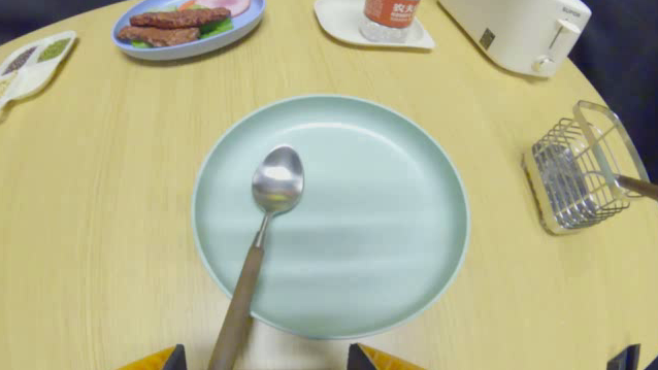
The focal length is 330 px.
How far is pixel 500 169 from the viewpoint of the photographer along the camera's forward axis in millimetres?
302

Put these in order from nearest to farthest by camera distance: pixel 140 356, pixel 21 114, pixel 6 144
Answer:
pixel 140 356 → pixel 6 144 → pixel 21 114

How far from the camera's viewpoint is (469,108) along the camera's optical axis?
33.8cm

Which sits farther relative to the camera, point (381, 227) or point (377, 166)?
point (377, 166)

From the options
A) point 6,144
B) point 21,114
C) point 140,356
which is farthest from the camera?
point 21,114

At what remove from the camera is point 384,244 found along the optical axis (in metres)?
0.243

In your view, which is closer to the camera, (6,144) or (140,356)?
(140,356)

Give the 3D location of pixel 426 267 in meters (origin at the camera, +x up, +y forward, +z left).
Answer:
(-0.068, 0.235, -0.075)

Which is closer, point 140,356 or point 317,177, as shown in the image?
point 140,356

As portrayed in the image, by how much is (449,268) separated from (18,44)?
2.512 feet

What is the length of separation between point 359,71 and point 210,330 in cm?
31.9

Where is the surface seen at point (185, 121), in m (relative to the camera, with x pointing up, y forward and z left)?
(0.071, 0.285, 0.131)

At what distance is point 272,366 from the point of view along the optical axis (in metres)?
0.191

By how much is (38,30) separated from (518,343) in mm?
881

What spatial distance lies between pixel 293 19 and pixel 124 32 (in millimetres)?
223

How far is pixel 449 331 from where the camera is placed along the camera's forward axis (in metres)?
0.219

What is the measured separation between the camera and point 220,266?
0.208 metres

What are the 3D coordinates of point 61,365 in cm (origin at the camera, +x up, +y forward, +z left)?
(-16.0, 15.5, 20.1)

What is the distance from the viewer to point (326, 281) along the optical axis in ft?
0.731

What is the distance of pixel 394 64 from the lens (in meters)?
0.361

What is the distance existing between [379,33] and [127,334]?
42.9 cm

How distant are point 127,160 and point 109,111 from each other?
3.22 inches

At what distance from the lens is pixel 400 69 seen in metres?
0.357
